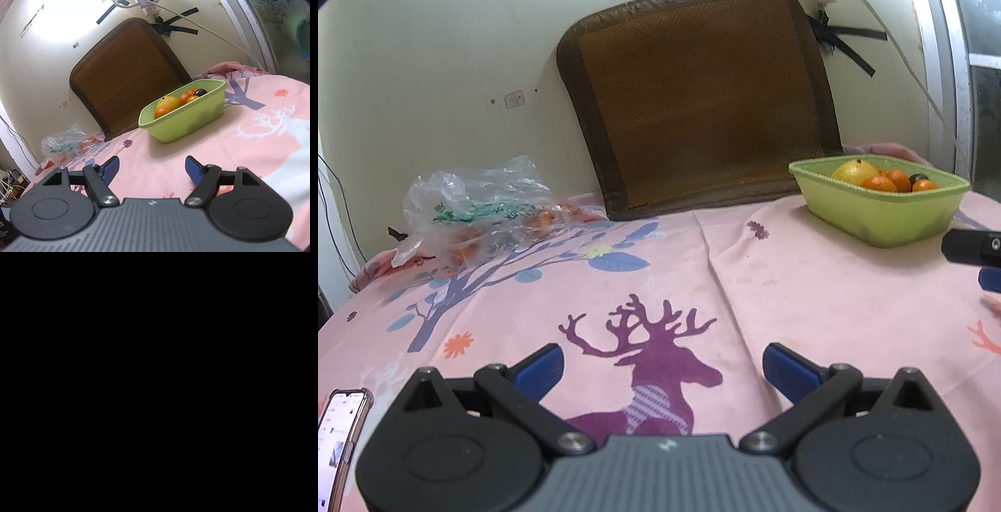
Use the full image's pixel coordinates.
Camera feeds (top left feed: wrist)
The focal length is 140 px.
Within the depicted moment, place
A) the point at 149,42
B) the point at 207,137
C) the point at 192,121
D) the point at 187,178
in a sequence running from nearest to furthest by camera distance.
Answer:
the point at 187,178 → the point at 207,137 → the point at 192,121 → the point at 149,42

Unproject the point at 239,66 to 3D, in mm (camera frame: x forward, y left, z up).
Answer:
(361, -273, 184)

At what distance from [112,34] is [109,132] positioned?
1.215ft

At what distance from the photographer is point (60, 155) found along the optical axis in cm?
49.9

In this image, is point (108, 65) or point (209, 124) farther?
point (108, 65)

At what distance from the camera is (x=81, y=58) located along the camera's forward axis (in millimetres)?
466

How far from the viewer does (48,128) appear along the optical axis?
0.616 m

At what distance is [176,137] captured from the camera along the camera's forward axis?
9.56 inches

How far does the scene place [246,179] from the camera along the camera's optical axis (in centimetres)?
7.0

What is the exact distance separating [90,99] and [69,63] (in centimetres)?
18.3

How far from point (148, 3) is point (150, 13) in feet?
0.131

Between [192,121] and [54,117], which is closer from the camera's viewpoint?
[192,121]

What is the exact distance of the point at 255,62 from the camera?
1.238 feet

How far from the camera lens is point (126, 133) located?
1.446ft

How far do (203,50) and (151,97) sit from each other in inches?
9.58

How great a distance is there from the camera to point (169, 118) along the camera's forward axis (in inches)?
8.57

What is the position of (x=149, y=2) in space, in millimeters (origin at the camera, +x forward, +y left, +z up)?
(291, 7, 338)
